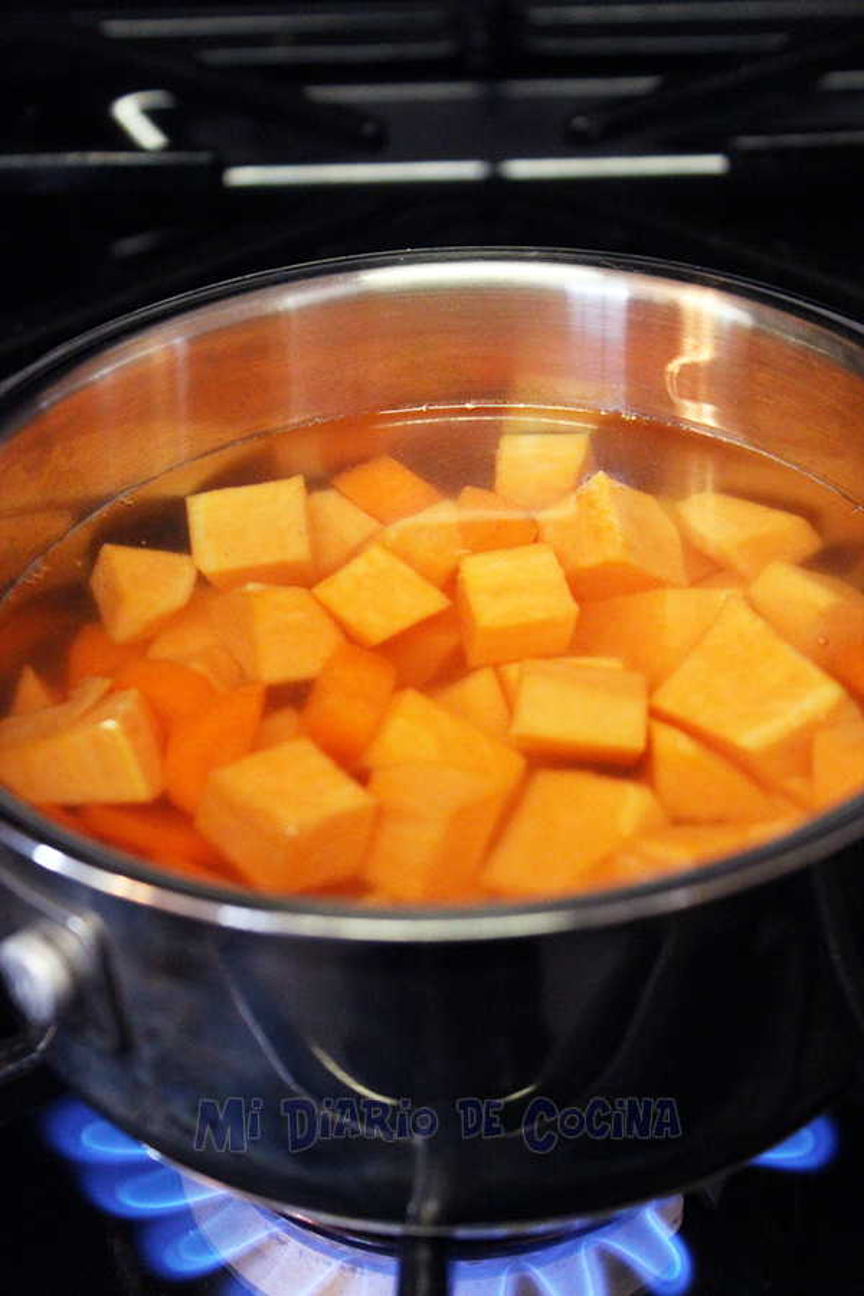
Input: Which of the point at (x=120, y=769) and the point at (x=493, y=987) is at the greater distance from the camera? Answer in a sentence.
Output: Between the point at (x=120, y=769) and the point at (x=493, y=987), the one lying at greater depth is the point at (x=120, y=769).
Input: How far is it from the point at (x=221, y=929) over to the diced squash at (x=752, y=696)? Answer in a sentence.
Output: From the point at (x=221, y=929) to the diced squash at (x=752, y=696) it is 0.136 m.
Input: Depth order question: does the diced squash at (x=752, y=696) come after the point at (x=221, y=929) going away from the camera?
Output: Yes
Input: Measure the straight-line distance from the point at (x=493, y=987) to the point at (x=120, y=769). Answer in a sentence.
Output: The vector from the point at (x=493, y=987) to the point at (x=120, y=769) has a length of 0.104 m.
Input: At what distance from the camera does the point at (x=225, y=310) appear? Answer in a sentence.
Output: From where the picture was taken, the point at (x=225, y=310) is about 0.469 m away.
